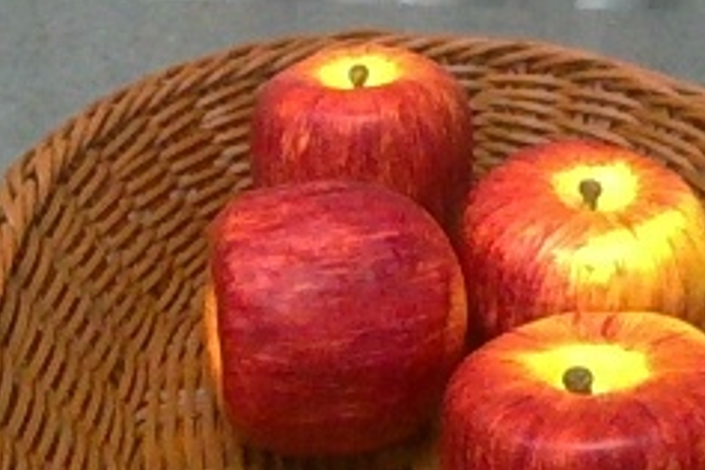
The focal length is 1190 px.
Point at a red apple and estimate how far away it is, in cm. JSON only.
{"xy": [361, 111], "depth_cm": 34.1}
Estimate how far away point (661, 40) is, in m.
0.61
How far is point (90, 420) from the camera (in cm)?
30.2
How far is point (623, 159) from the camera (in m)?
0.32
